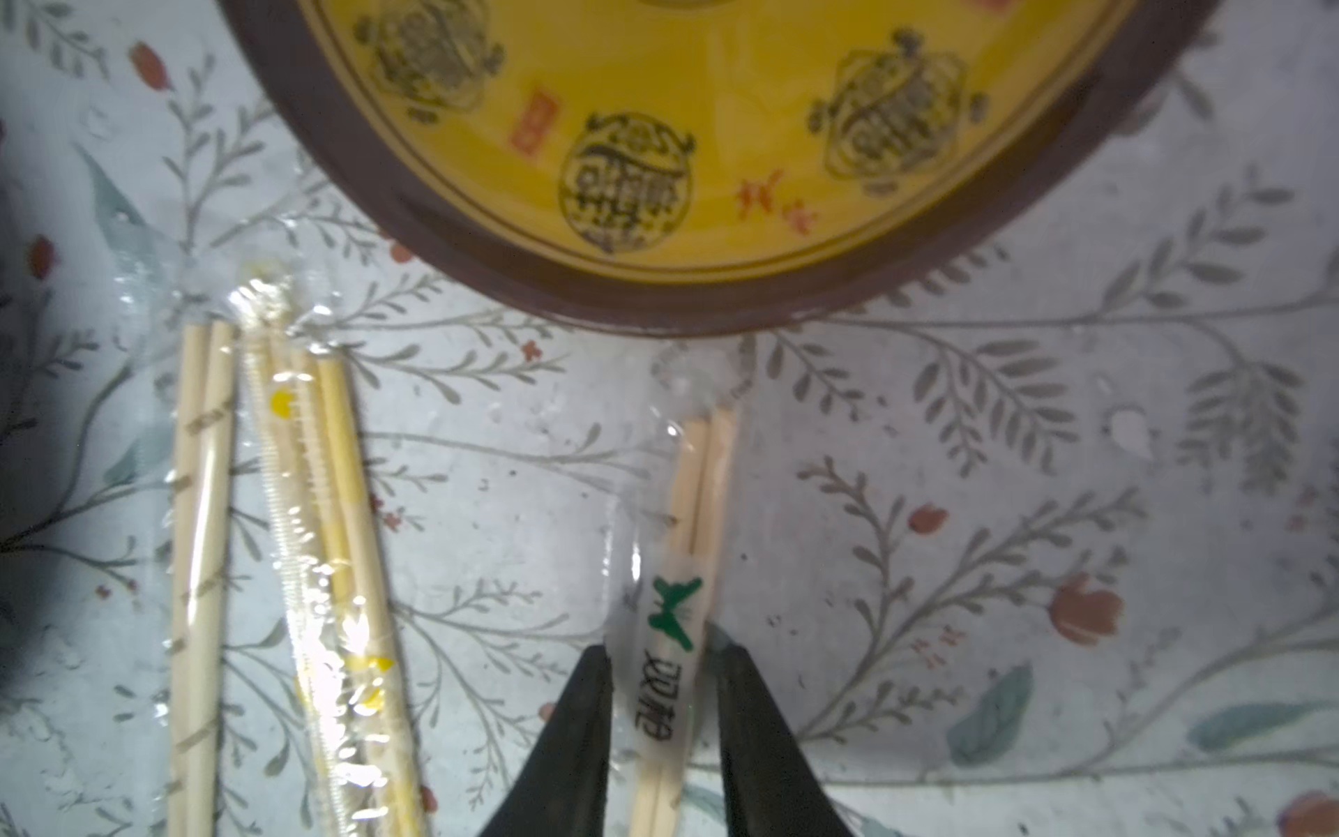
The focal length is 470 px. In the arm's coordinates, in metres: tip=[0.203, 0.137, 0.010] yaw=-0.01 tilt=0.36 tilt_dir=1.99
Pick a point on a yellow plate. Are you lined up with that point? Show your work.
Yellow plate: at (723, 109)
Going straight down, the gripper lands at: (669, 668)
Error right in the picture ≈ 0.009 m
Error up in the picture ≈ 0.099 m
Picture right, in the arm's axes = (cos(yaw), sin(yaw)) = (cos(-0.01), sin(-0.01)) = (1.000, -0.010)
Picture up, in the arm's axes = (-sin(yaw), cos(yaw)) = (0.010, 1.000)
Move = error right · picture right + error up · picture up = 0.009 · (1.000, -0.010) + 0.099 · (0.010, 1.000) = (0.010, 0.099) m
New position = tip + move = (0.203, 0.137) + (0.010, 0.099) = (0.213, 0.236) m
Length of the move = √(0.010² + 0.099²) = 0.100 m
Lined up (within 0.02 m)? 0.100 ≥ 0.02, so no
